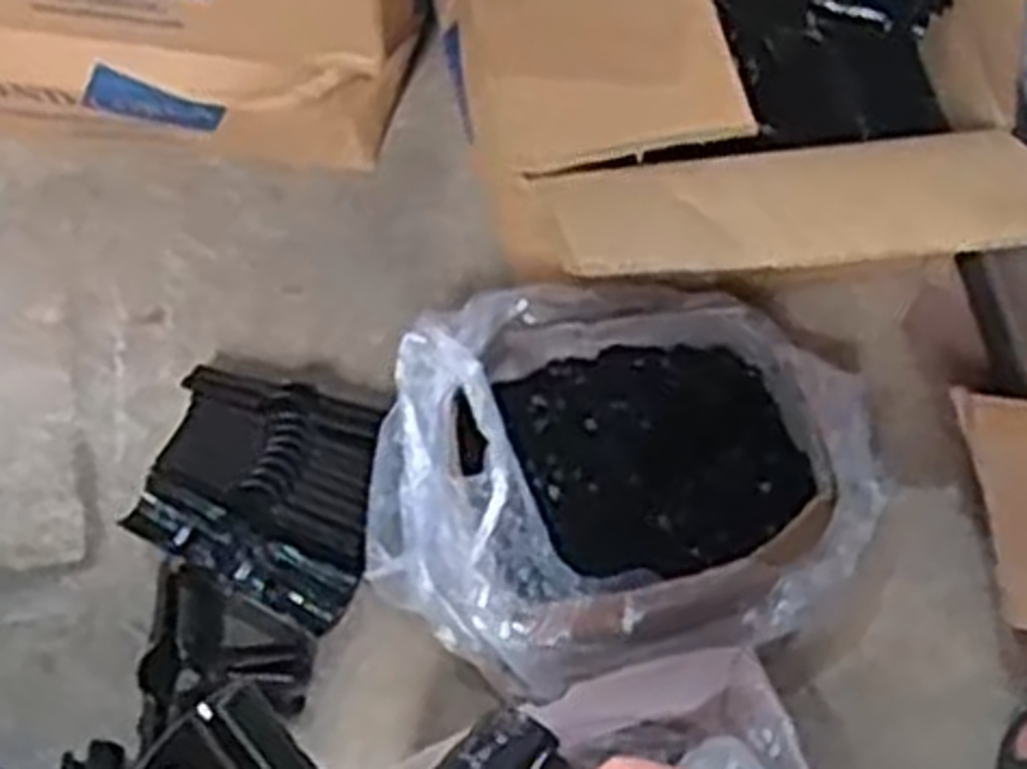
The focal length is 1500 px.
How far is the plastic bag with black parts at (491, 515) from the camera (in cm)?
81.1
